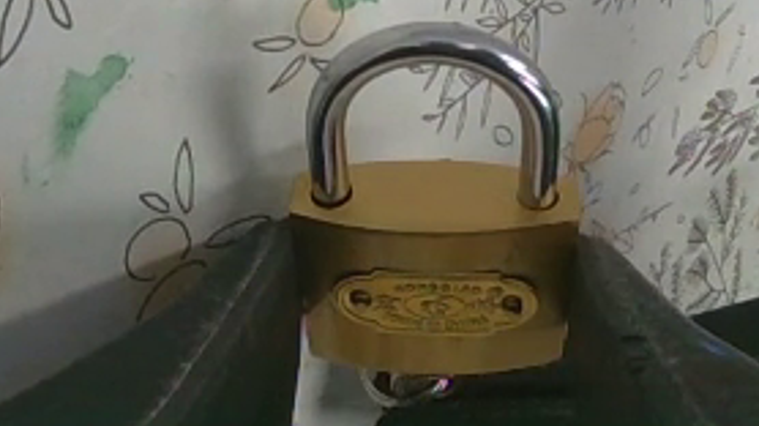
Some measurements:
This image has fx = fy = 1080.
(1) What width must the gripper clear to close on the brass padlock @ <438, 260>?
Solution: About 0.04 m
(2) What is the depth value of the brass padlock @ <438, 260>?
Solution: About 0.13 m
